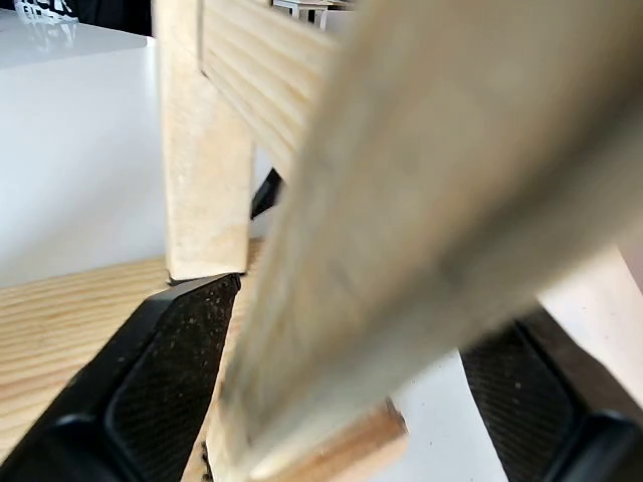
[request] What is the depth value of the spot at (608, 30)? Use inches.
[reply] It's 1.7 in away.
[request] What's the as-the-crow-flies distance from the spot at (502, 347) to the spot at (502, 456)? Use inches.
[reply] 1.0 in or so.
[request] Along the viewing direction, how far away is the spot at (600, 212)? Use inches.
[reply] It's roughly 2.1 in from the lens.
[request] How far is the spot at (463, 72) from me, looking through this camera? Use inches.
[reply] It's about 2.0 in away.
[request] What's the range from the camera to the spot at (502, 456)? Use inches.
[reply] That's 2.7 in.
